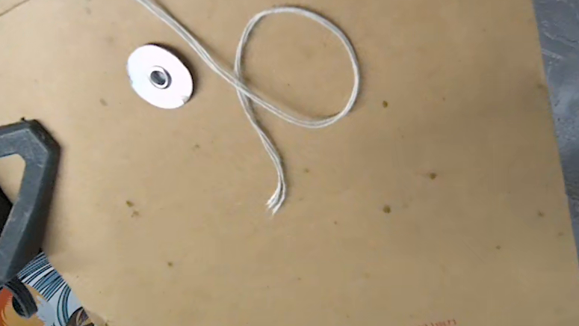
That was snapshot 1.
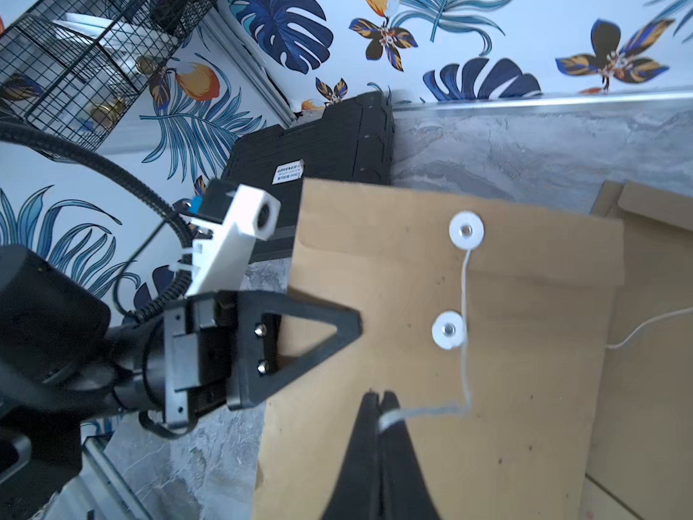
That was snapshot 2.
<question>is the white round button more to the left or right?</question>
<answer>Right</answer>
